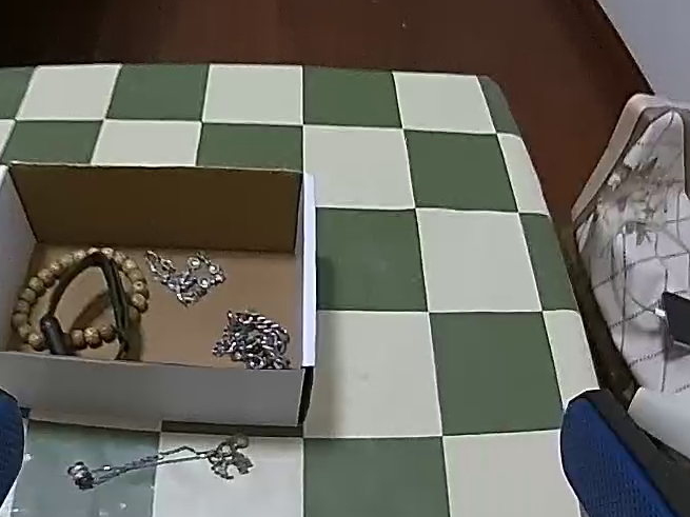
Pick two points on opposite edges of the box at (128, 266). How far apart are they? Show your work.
Actual span ≈ 14.5 cm
Edges: (125, 426), (131, 166)
Span in the image = √((131 - 125)² + (426 - 166)²) = 260 px
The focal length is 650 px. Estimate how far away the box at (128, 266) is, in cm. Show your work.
Distance from the camera = focal length × actual span / span in the image = 650 × 14.5 / 260 = 36.2 cm
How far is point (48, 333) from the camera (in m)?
0.32
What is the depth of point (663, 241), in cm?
74.2
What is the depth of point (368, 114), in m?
0.50
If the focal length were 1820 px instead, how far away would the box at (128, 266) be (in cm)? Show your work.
Distance from the camera = focal length × actual span / span in the image = 1820 × 14.5 / 260 = 101.5 cm
